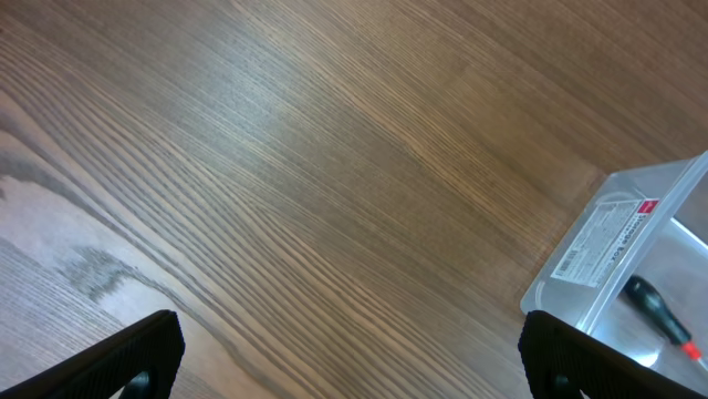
the screwdriver at (x=643, y=294) along-axis offset from the gripper tips: 19 centimeters.
fingertips → the container at (x=637, y=233): 24 centimeters.
gripper advance to level with the label at (x=611, y=227): 17 centimeters.
left/right shift for the screwdriver at (x=643, y=294): Right by 27 centimeters.
